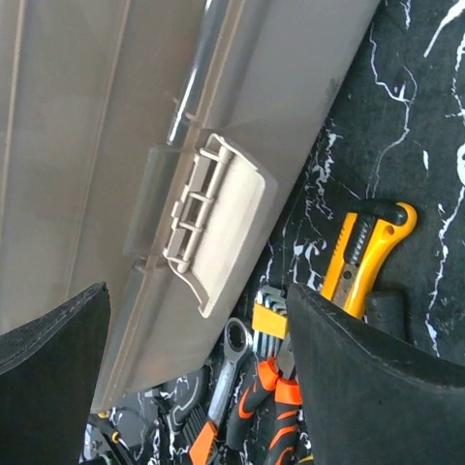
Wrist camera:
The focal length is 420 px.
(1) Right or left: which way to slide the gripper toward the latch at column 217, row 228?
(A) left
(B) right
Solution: B
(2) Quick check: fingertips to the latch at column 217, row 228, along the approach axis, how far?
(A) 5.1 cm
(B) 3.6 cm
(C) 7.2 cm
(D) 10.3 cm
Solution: C
